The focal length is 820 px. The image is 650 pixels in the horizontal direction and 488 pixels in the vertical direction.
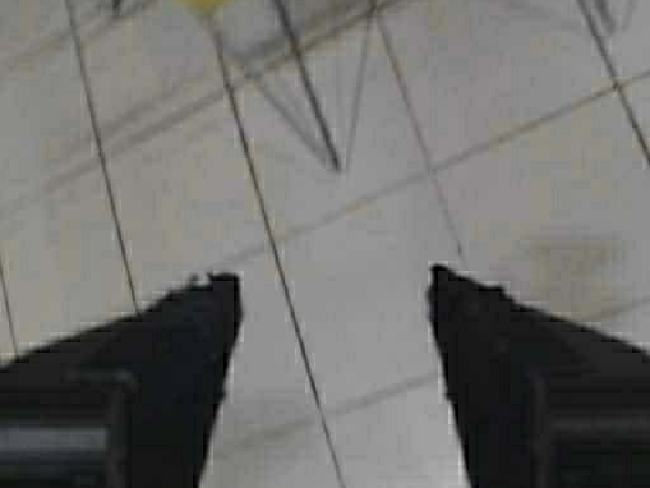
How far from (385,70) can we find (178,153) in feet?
1.244

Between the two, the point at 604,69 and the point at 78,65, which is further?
the point at 78,65

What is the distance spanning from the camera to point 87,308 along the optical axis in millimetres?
1399

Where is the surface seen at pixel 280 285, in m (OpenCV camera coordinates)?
(-0.067, 0.063, 1.247)

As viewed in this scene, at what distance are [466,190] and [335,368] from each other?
320 millimetres

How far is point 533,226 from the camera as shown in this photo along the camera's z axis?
1129 millimetres

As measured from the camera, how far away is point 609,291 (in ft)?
3.514

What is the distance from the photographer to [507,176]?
114.0 cm

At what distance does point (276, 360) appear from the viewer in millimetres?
1232

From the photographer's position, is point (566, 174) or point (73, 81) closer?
point (566, 174)

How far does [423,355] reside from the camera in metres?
1.160

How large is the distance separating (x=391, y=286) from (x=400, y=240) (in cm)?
6.8

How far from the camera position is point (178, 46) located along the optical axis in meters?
1.413

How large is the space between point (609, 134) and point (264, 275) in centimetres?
54.4

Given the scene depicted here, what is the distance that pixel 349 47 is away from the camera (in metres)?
1.265

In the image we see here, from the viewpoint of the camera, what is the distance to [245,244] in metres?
1.287

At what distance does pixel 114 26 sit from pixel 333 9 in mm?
441

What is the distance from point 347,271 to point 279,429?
25.8 centimetres

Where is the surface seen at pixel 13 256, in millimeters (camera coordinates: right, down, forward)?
(-557, 22, 1491)

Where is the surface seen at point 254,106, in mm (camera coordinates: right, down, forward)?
(-113, -221, 1326)
